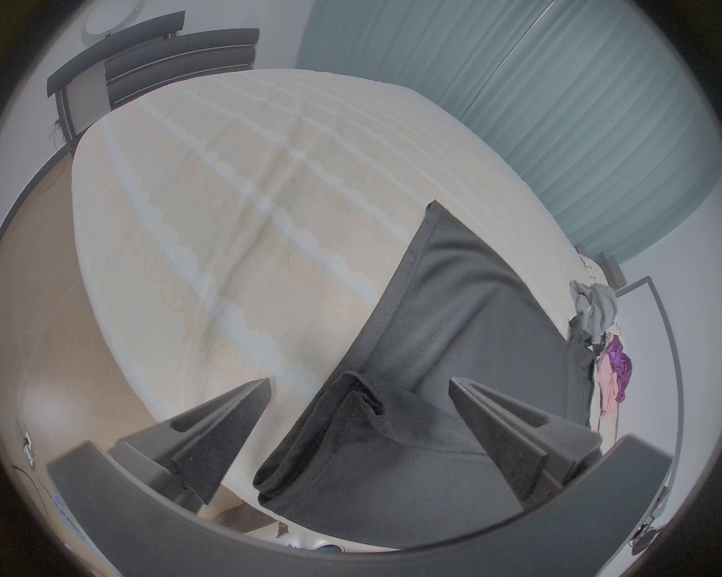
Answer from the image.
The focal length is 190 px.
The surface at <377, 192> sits 204 millimeters from the camera.
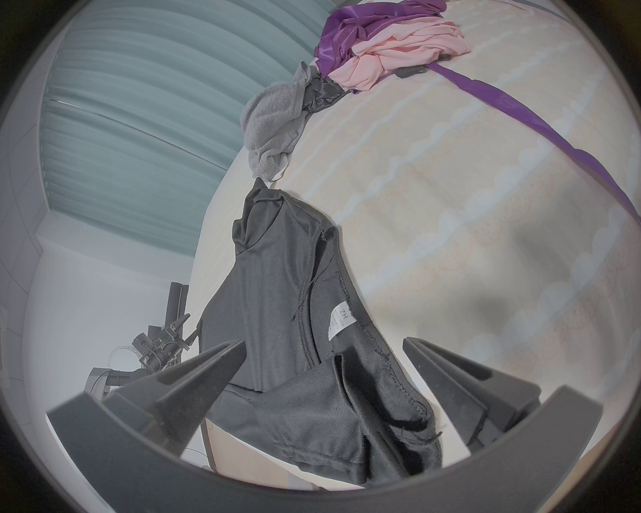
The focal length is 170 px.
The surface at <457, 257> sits 93 millimeters from the camera.
